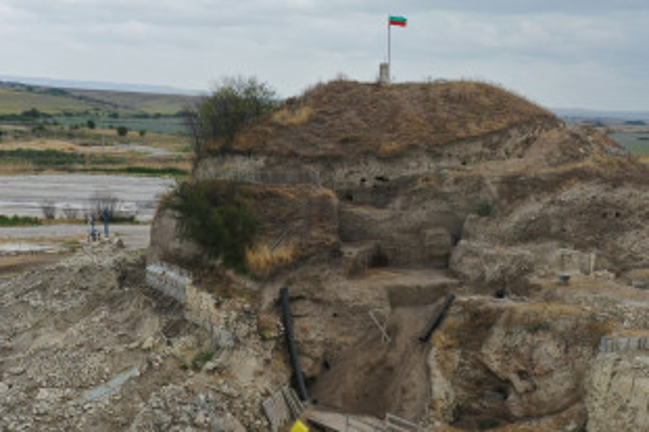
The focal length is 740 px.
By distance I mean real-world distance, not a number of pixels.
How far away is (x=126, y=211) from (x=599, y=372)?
65988mm

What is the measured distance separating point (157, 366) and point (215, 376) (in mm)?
2129

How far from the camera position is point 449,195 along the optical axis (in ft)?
110

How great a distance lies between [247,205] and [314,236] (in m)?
2.91

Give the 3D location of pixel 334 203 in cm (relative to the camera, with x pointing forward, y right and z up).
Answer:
(3163, 49, 50)

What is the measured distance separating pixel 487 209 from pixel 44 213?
58.4 metres

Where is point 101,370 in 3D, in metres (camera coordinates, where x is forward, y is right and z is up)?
(26.59, -7.84, -5.49)

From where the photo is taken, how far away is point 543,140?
35443mm

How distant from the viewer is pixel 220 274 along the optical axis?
28.5 meters

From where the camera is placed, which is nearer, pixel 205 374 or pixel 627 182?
pixel 205 374

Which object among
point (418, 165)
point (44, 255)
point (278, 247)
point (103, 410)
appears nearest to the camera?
point (103, 410)

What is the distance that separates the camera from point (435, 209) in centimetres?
3351

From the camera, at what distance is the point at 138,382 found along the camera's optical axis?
2505cm

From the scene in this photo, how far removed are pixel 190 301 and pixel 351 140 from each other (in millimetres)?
11647

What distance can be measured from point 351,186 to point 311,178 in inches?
75.3

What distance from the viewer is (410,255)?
33.2m

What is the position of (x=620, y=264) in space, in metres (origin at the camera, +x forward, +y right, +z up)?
(30.19, 12.48, -2.00)

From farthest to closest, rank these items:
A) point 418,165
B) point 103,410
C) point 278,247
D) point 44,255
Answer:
point 44,255 > point 418,165 > point 278,247 > point 103,410

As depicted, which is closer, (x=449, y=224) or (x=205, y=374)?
(x=205, y=374)

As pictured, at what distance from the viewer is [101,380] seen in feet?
85.9

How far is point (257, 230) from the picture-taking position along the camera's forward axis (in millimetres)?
29335

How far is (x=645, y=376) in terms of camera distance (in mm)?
21218

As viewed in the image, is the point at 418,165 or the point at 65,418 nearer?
the point at 65,418
